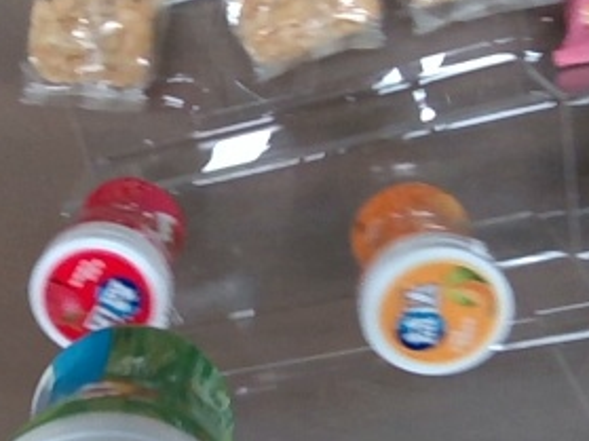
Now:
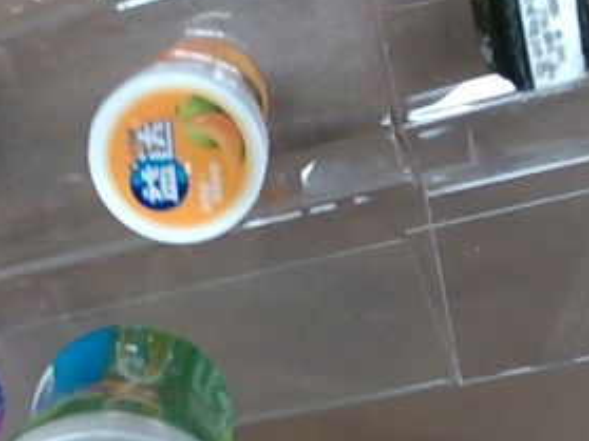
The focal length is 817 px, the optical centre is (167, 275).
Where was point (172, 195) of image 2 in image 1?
[429, 339]
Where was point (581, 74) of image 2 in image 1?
out of view
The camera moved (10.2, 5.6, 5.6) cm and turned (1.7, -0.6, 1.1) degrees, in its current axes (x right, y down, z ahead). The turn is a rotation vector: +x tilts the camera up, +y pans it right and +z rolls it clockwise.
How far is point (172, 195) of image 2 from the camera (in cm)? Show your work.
Match in image 1: (429, 339)
Lens distortion: small
Corrected for the turn = (429, 339) rotated by (-1.7, 0.6, -1.1) degrees = (441, 359)
Parallax in x = 441 − 172 = 269 px
Pixels from centre = 441 − 167 = 274 px
Depth = (focal length × move right − pixels from centre × move ahead) / parallax = (817 × 10.2 − 274 × 5.6) / 269 = (8333.4 − 1534.4) / 269 = 6799 / 269 = 25.3 cm
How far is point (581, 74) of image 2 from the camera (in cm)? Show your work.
Match in image 1: out of view, so can't triangulate
Depth ≈ 24.9 cm
